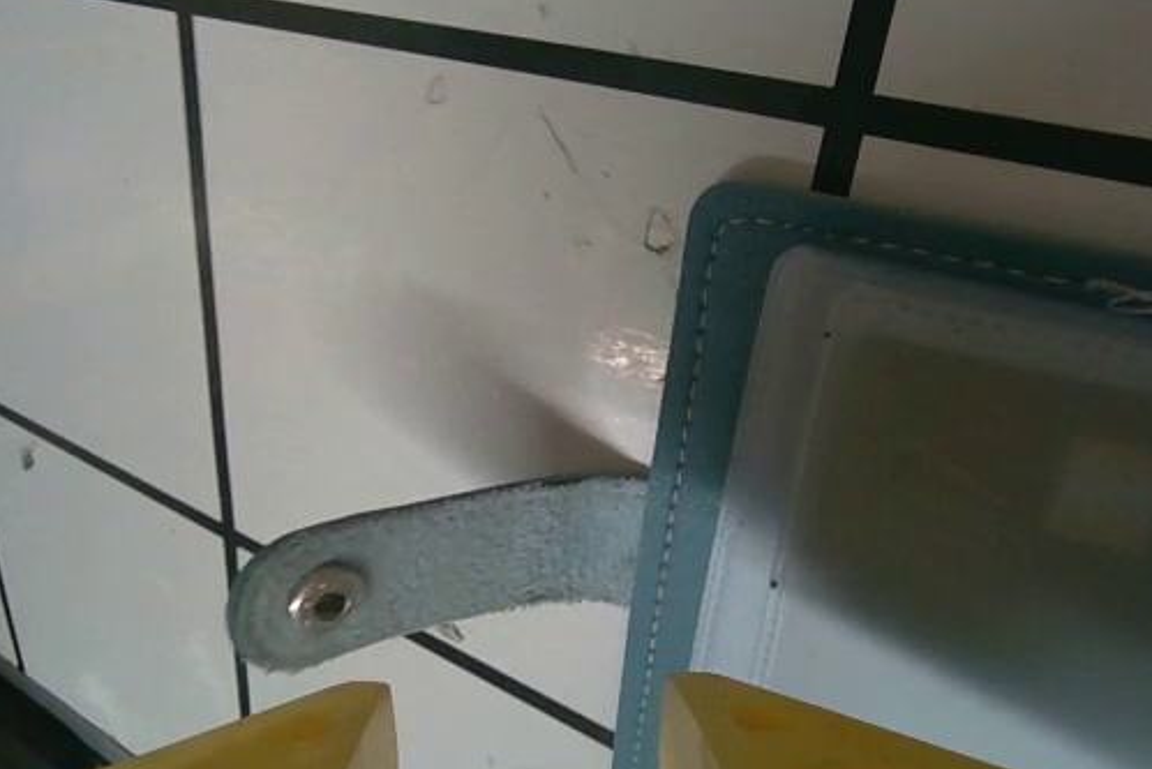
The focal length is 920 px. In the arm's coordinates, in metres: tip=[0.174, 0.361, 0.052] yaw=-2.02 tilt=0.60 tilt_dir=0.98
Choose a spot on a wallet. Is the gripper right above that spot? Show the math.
Wallet: pixel (693, 520)
Spot straight below the gripper: (667, 574)
Gap right in the image ≈ 0.003 m
Gap up in the image ≈ 0.009 m
Image right, in the arm's axes = (cos(yaw), sin(yaw)) = (cos(-2.02), sin(-2.02)) = (-0.434, -0.901)
Image up, in the arm's axes = (-sin(yaw), cos(yaw)) = (0.901, -0.434)
Move = gap right × image right + gap up × image up = 0.003 × (-0.434, -0.901) + 0.009 × (0.901, -0.434) = (0.007, -0.007) m
Goal = tip + move = (0.174, 0.361) + (0.007, -0.007) = (0.181, 0.354) m
Distance to move = √(0.007² + (-0.007)²) = 0.010 m
Lined up (within 0.02 m)? 0.010 < 0.02, so yes
